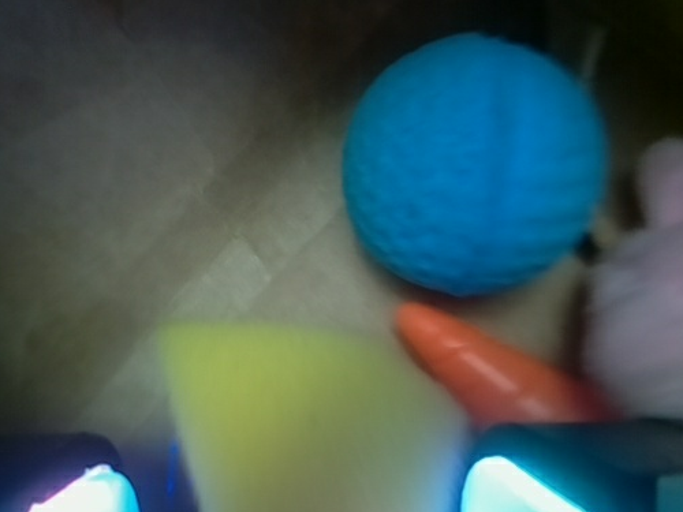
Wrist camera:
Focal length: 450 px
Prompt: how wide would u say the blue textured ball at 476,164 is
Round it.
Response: 4 cm

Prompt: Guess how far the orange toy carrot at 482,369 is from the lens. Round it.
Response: 7 cm

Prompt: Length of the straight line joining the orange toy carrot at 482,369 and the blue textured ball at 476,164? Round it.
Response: 3 cm

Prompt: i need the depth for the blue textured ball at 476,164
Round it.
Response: 6 cm

